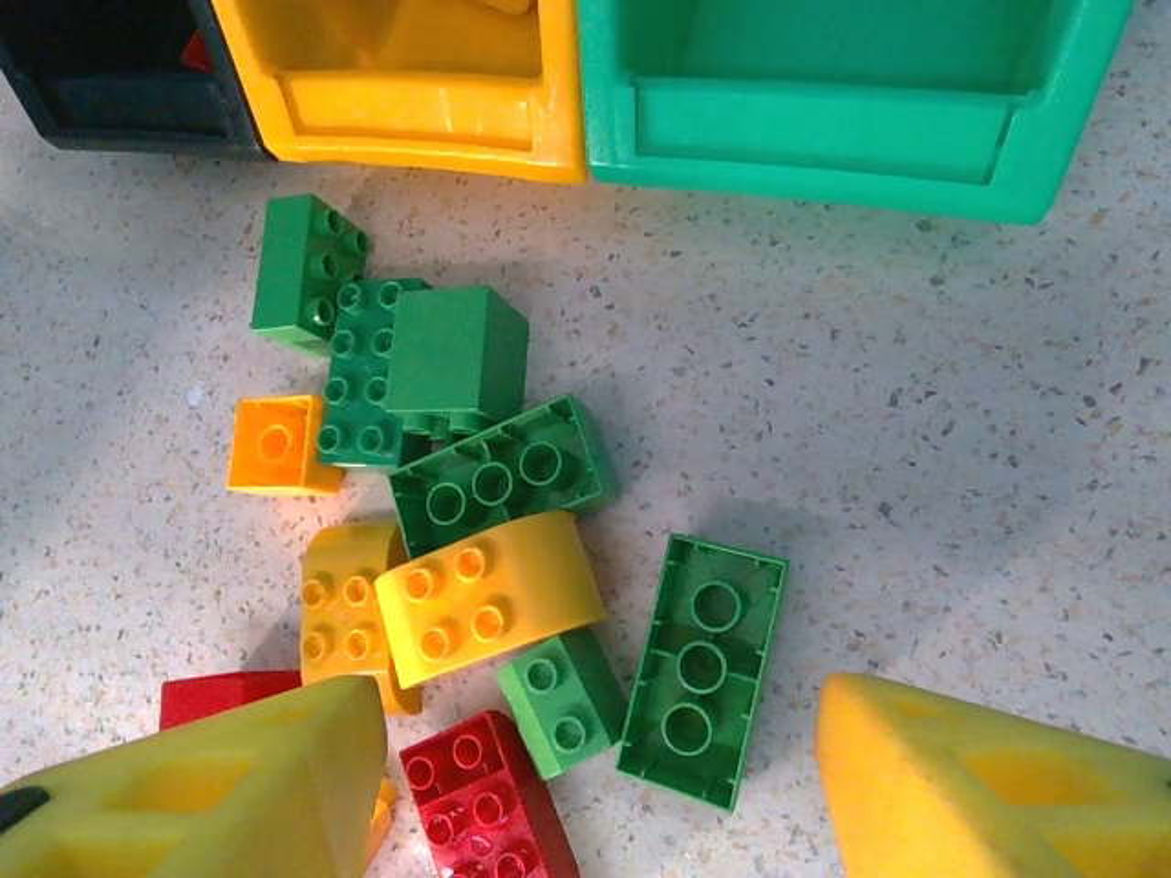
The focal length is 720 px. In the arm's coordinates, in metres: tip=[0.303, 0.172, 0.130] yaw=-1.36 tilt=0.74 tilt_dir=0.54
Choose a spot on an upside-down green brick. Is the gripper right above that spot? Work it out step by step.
Upside-down green brick: at (705, 670)
Where the gripper would land: (710, 663)
Gap right in the image ~ -0.001 m
Gap up in the image ~ -0.002 m
Image right, in the arm's axes = (cos(yaw), sin(yaw)) = (cos(-1.36), sin(-1.36)) = (0.209, -0.978)
Image up, in the arm's axes = (-sin(yaw), cos(yaw)) = (0.978, 0.209)
Move = gap right * image right + gap up * image up = -0.001 * (0.209, -0.978) + (-0.002) * (0.978, 0.209) = (-0.002, 0.001) m
Target = tip + move = (0.303, 0.172) + (-0.002, 0.001) = (0.301, 0.173) m
Distance to move = sqrt((-0.002)**2 + 0.001**2) = 0.002 m
Lined up (within 0.02 m)? 0.002 < 0.02, so yes
